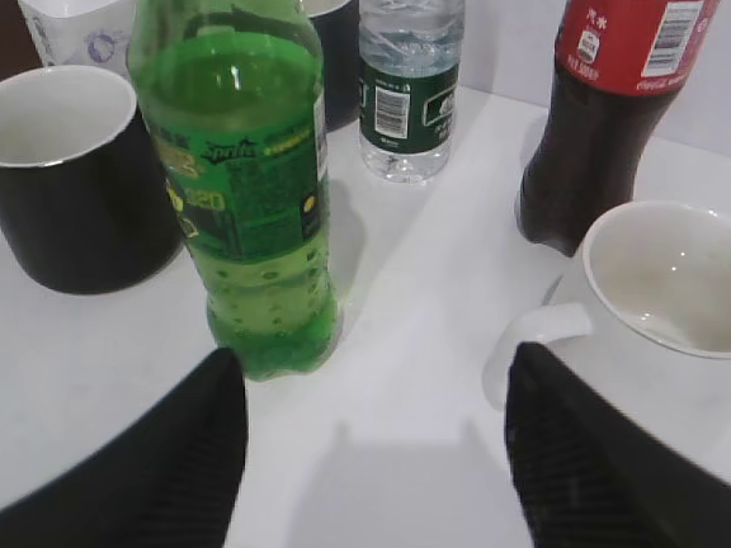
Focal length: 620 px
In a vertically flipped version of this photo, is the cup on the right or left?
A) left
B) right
A

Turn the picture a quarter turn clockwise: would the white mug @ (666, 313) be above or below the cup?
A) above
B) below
B

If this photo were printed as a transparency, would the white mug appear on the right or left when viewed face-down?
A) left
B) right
A

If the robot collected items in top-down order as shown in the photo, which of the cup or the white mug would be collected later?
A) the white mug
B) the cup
A

